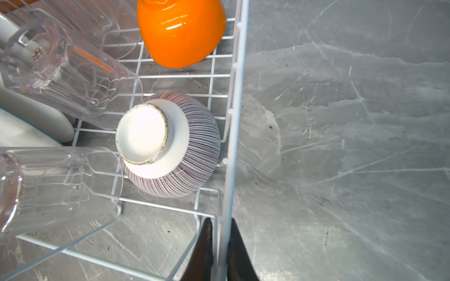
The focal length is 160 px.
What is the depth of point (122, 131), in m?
0.14
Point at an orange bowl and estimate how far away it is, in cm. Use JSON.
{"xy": [181, 26], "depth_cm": 16.7}
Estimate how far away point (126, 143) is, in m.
0.13
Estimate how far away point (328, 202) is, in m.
0.17
